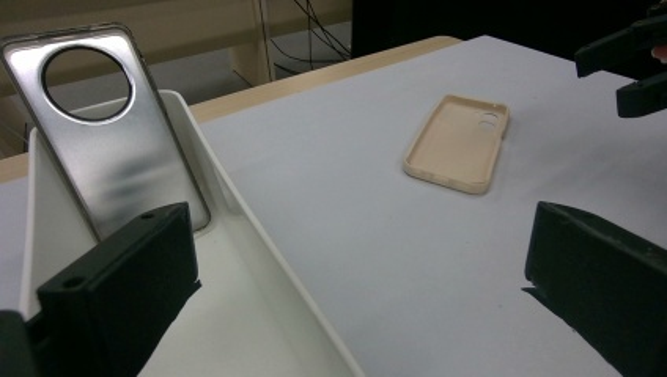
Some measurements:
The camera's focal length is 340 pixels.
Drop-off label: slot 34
Q: Which is further off, the point at (68, 187) or the point at (570, 107)?
A: the point at (570, 107)
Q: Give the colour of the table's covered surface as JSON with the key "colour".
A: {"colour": "white"}
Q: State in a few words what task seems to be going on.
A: Putting phone cases into a container
Q: From the camera, how far is the white tray at pixel (260, 236) (centimetres)?
A: roughly 15.6 cm
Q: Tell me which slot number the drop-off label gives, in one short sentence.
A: The drop-off label gives slot 34.
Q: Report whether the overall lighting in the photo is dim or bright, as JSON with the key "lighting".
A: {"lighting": "dim"}
